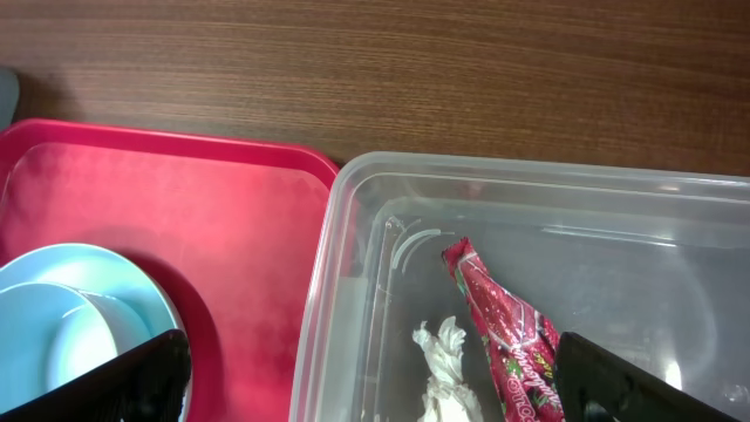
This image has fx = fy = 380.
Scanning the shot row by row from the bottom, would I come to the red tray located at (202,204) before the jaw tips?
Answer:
No.
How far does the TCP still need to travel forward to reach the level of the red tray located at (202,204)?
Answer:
17.6 centimeters.
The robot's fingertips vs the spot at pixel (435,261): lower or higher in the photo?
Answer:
Lower.
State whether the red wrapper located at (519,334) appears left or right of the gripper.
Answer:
Right.
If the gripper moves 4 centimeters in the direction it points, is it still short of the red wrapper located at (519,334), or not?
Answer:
Yes.
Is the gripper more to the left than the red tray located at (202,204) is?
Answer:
No.
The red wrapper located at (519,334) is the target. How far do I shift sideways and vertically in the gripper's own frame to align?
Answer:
Right 8.3 centimeters, then down 8.1 centimeters.
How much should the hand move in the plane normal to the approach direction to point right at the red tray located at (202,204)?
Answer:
Left 12.3 centimeters, then down 3.8 centimeters.
